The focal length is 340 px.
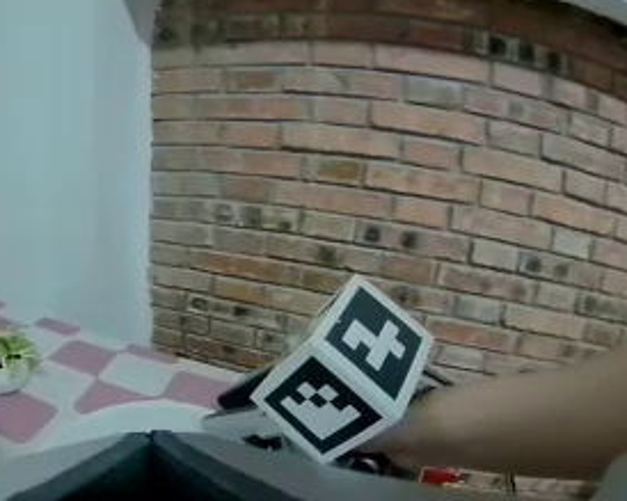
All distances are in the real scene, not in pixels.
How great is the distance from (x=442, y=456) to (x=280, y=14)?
2.528 feet

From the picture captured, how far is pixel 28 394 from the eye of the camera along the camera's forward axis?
284 mm

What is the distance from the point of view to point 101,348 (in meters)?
0.417

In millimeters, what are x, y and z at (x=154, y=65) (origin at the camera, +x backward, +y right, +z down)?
(-685, -323, -437)

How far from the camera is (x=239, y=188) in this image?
2.467 feet

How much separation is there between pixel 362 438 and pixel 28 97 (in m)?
0.742

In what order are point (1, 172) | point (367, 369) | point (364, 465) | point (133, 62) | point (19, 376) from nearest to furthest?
point (367, 369) → point (364, 465) → point (19, 376) → point (1, 172) → point (133, 62)

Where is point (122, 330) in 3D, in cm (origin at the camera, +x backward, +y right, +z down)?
(-72.7, -44.5, 19.8)

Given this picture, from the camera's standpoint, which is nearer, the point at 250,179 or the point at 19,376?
the point at 19,376

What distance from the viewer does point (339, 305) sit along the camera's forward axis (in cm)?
20.9

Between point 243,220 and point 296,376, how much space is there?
606mm

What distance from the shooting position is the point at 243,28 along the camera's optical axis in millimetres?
675

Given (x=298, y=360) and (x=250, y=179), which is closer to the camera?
(x=298, y=360)

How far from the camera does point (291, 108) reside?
2.351ft

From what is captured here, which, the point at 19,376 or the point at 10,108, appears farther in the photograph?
the point at 10,108

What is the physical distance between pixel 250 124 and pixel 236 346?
1.720 ft

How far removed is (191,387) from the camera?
15.81 inches

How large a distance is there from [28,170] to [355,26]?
71.9cm

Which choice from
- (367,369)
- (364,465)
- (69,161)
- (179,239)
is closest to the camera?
(367,369)

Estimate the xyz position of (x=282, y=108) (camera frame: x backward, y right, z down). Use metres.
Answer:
(-0.717, -0.049, -0.293)

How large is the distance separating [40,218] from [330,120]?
2.094ft

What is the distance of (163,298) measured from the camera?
2.664 feet

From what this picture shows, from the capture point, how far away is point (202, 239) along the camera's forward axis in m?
0.775
